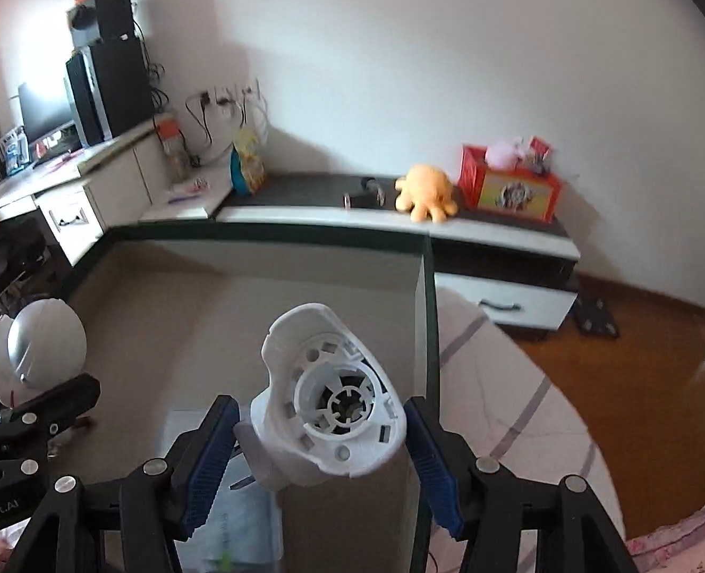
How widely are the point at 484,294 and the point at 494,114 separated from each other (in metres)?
0.649

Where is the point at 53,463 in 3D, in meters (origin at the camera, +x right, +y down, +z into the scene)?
(-0.200, 0.114, 0.124)

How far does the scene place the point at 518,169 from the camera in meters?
0.946

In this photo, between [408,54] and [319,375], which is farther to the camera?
[408,54]

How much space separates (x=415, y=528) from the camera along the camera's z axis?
0.091 m

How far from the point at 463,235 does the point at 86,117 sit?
127.6cm

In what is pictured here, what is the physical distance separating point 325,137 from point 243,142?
296mm

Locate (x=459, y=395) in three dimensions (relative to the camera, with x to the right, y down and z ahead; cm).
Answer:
(6.8, 6.6, 18.9)

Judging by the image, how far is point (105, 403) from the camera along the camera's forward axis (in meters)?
0.167

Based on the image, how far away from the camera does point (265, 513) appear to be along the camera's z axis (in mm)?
111

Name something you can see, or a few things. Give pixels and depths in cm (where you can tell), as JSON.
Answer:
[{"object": "astronaut", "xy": [33, 350]}, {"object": "housing", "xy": [330, 409], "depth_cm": 10.1}]

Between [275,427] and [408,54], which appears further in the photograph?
[408,54]

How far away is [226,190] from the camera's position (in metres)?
1.045

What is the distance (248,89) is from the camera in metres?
0.998

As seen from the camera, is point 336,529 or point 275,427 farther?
point 336,529

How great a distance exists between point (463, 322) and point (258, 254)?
6.46 inches

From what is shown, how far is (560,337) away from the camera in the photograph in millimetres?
1135

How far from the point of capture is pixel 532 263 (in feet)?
3.255
